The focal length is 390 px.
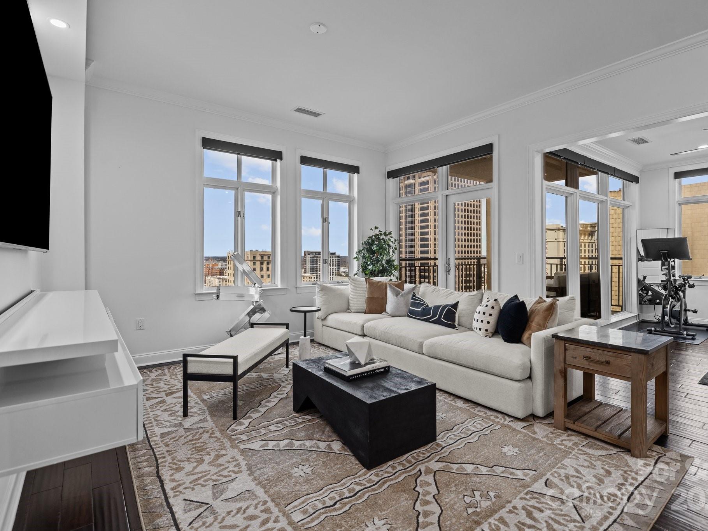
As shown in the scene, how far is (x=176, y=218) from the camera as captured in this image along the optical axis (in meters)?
4.31

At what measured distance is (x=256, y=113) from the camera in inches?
187

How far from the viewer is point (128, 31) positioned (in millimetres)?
3064

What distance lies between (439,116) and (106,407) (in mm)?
4769

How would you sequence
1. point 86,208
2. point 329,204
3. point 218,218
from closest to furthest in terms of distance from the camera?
point 86,208 → point 218,218 → point 329,204

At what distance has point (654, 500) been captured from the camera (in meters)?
1.73

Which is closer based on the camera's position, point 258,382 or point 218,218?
point 258,382

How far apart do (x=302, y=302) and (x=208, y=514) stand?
3599 mm

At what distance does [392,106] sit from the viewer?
453cm

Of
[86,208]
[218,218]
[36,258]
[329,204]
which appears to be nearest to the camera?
[36,258]

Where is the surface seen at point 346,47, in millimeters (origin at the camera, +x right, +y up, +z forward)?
(-62, 1814, 3260)

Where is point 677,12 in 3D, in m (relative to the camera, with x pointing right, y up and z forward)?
(2.27, 1.78, 2.66)

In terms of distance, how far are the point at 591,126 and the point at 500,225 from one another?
1.32m

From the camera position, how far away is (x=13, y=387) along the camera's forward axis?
90 centimetres

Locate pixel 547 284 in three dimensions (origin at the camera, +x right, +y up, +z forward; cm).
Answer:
(261, -26, 518)

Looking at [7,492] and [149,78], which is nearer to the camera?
[7,492]

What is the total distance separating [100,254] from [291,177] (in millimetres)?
2319

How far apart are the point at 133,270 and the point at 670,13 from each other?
16.5 feet

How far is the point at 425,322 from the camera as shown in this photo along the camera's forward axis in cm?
389

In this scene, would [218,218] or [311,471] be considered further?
[218,218]

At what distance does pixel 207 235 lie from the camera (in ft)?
15.1

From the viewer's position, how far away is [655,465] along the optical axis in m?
2.00

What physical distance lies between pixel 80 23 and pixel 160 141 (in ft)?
5.67
